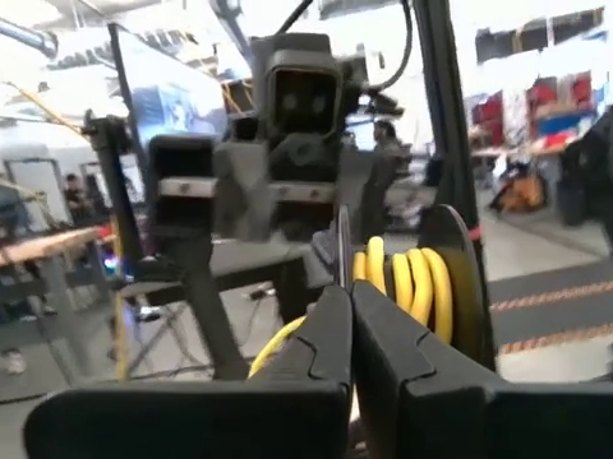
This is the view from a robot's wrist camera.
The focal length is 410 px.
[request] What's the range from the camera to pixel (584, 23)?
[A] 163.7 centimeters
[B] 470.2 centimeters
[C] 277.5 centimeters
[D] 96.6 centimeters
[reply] B
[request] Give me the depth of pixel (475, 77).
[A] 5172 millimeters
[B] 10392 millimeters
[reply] A
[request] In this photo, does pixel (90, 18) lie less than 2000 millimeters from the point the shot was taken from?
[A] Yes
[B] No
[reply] B
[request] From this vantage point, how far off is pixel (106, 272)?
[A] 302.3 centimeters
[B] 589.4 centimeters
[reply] A
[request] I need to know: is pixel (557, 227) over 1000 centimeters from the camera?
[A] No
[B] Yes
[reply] A
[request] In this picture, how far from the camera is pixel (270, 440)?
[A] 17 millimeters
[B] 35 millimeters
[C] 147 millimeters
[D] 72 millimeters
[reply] B
